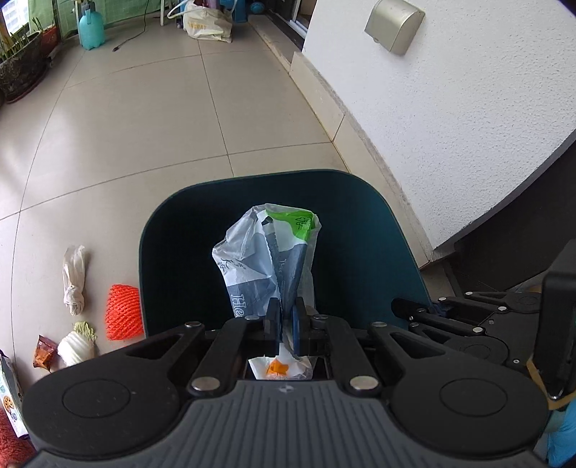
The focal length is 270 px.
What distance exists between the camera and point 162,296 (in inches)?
7.62

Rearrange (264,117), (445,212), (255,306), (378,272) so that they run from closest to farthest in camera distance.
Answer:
(255,306)
(378,272)
(445,212)
(264,117)

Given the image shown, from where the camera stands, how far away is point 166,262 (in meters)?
0.210

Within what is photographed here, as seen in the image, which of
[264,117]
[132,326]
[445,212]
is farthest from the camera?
[264,117]

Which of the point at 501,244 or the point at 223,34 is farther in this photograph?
the point at 223,34

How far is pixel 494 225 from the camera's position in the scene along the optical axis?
38.9 centimetres

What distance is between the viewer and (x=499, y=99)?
0.260 metres

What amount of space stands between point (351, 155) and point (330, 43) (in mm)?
335

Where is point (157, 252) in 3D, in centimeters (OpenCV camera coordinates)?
(-10.5, 1.1, 20.0)

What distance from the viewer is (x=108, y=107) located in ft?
2.061

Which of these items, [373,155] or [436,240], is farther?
[373,155]

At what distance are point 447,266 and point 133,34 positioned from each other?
159.8cm

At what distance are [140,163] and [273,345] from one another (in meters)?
0.612

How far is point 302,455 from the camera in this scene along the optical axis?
3.8 centimetres

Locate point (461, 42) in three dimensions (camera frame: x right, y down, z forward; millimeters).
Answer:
(273, -311, 273)

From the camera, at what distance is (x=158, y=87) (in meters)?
0.699

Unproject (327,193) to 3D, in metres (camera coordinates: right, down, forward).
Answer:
(0.039, -0.046, 0.268)

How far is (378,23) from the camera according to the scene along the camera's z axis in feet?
1.230

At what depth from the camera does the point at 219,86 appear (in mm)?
741

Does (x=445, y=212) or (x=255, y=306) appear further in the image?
(x=445, y=212)

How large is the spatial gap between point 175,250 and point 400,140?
1.549ft

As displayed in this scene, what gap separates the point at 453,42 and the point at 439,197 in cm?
28.3

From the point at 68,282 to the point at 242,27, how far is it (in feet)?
4.259
